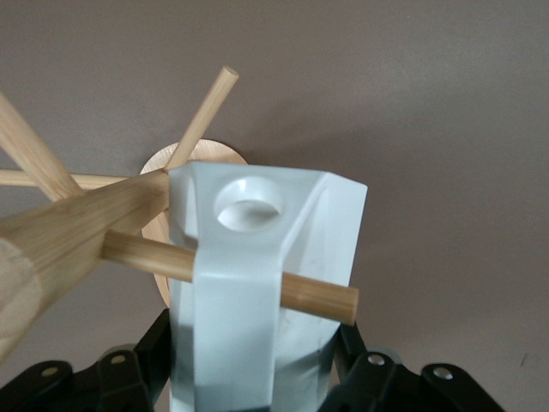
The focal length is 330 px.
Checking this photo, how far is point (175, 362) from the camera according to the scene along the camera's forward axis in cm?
12.3

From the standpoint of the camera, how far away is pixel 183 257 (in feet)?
0.320

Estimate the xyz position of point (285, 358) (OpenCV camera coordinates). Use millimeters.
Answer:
(3, 52, 115)

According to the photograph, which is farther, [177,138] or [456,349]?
[456,349]

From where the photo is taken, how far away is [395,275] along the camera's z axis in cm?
40.3

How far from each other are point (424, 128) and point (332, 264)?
30.7 centimetres

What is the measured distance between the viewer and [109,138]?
1.115 feet

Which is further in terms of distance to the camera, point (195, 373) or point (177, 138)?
point (177, 138)

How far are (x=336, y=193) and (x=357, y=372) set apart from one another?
0.060 m

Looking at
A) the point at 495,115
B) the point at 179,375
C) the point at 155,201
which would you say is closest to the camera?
the point at 179,375

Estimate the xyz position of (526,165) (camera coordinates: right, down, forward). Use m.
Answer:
(0.296, -0.053, 0.392)

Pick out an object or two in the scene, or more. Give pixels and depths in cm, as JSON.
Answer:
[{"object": "cup", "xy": [257, 293], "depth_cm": 8.8}, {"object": "peg", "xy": [317, 296], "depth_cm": 9.0}, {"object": "rack", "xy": [77, 232], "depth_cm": 8.9}]

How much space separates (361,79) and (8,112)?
0.329 m

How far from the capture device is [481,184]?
0.391 meters

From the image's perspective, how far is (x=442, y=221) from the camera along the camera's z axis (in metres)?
0.395

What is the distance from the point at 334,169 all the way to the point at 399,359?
23.1 cm

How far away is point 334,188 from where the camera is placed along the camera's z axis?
119mm

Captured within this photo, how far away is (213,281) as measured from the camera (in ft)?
0.287
